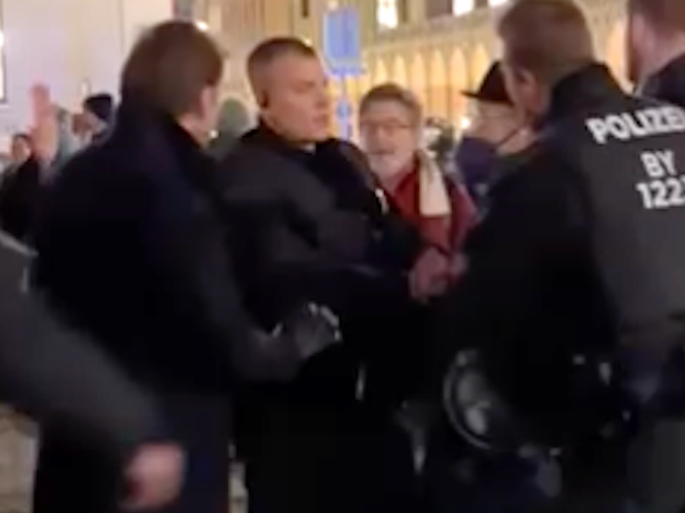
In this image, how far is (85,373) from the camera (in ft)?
9.27

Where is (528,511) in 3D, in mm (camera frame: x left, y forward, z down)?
(-571, 4982, 784)

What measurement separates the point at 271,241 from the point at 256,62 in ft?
2.00

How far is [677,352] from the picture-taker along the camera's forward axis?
13.2 feet

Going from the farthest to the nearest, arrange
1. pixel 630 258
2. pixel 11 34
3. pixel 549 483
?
pixel 11 34
pixel 549 483
pixel 630 258

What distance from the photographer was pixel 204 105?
4427mm

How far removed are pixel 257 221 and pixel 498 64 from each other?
1.02 metres

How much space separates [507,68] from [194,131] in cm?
86

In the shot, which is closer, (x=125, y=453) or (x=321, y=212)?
(x=125, y=453)

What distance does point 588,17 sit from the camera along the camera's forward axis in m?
4.76

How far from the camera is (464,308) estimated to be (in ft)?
14.0

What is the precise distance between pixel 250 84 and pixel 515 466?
143 cm

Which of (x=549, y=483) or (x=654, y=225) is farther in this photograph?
(x=549, y=483)

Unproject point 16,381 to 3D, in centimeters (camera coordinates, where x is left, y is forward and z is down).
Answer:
(54, 275, 21)

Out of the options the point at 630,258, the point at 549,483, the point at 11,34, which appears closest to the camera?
the point at 630,258

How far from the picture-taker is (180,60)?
14.4 feet

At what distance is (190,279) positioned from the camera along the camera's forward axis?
162 inches

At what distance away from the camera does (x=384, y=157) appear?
5.66m

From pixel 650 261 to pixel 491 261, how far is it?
407 millimetres

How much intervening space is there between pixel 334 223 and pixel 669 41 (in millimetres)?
1122

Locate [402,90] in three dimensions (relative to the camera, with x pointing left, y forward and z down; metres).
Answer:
(-0.22, 5.83, -0.60)

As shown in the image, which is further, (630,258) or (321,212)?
(321,212)

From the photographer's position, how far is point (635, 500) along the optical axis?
4079mm
